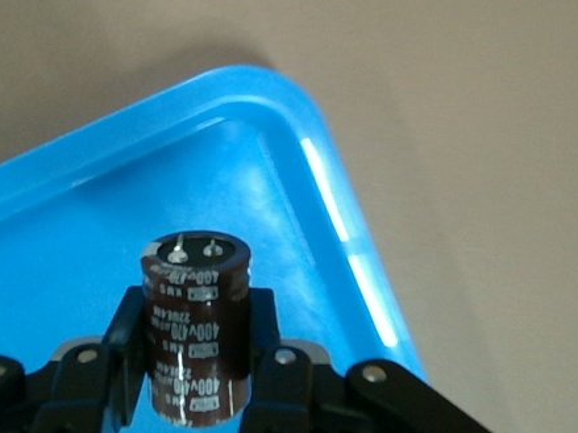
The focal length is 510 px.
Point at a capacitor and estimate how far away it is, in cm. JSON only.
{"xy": [194, 311], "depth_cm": 12.7}
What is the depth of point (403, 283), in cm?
25.3
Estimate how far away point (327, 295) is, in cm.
24.4
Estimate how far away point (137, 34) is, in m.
0.217
